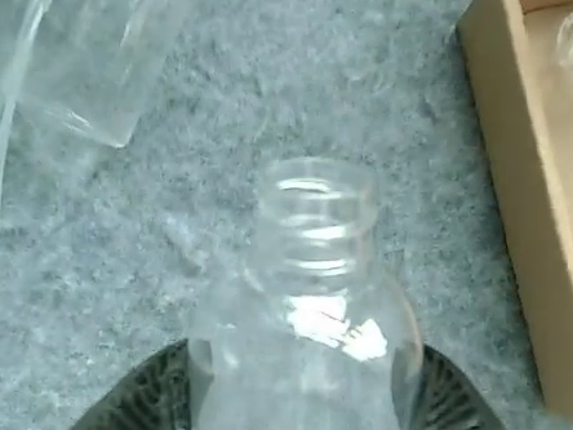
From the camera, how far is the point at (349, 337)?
about 0.104m
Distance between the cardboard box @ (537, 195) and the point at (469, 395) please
about 0.105m
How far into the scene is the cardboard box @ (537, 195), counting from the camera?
about 0.188m
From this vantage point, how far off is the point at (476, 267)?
about 0.220m
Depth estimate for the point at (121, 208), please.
about 0.213m
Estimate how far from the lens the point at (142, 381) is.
about 0.103m
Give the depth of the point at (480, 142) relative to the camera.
about 0.224m
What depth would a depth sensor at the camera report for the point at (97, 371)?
about 0.208m
